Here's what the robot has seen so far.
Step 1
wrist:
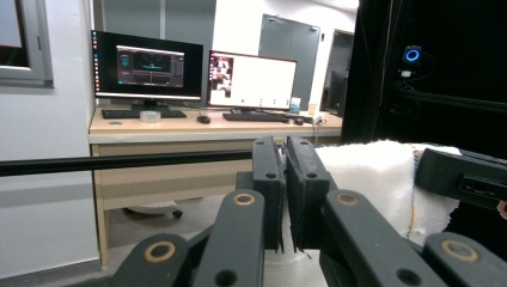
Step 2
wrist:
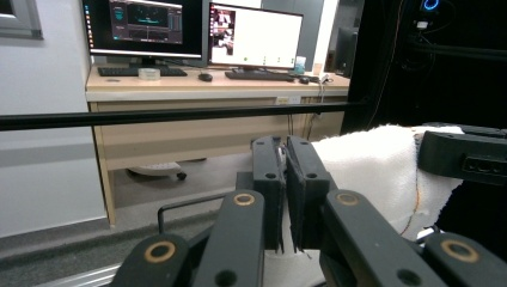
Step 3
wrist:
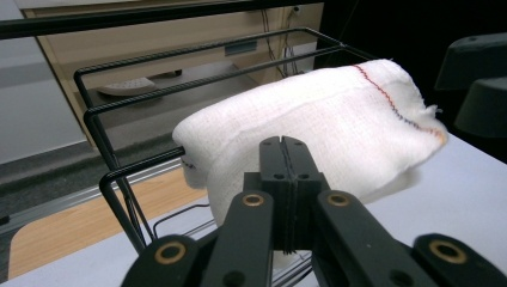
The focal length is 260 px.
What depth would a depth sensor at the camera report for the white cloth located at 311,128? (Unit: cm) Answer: 12.8 centimetres
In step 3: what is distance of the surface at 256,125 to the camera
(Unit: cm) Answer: 12.1 centimetres
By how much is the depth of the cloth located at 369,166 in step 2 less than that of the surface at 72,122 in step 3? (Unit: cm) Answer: 104.4 centimetres
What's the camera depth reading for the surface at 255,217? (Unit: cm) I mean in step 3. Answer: 6.3 centimetres
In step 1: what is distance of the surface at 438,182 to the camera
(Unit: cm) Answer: 14.6 centimetres
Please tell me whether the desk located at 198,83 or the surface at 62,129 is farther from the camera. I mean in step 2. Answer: the desk located at 198,83
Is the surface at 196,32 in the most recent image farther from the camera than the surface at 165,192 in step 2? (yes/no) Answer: no
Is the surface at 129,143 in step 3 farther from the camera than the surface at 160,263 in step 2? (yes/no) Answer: yes
